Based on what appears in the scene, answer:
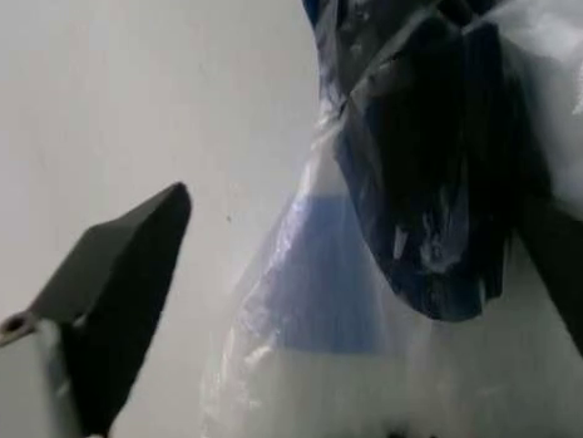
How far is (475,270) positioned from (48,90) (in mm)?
286

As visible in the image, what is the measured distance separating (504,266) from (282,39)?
114mm

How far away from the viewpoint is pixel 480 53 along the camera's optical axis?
3.85 inches

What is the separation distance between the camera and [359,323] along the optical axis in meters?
0.166

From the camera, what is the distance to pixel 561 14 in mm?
99

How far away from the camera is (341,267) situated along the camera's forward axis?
163 mm

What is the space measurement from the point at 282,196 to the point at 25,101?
0.716ft

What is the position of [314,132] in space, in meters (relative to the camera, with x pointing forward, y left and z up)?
(0.185, -0.010, 0.030)

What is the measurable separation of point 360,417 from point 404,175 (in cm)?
10.0

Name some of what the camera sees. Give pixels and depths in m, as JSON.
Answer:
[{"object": "knot", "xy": [410, 78], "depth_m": 0.102}]

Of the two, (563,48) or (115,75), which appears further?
(115,75)

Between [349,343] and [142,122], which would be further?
[142,122]

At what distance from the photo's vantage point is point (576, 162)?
9.9 centimetres

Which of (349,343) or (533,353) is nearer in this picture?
(533,353)

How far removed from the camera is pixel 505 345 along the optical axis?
0.128m

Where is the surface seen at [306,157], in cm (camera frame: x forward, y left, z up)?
(19.1, -0.7, 2.2)

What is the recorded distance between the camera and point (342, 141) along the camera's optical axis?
0.424 ft

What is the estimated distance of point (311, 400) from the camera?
0.188 meters
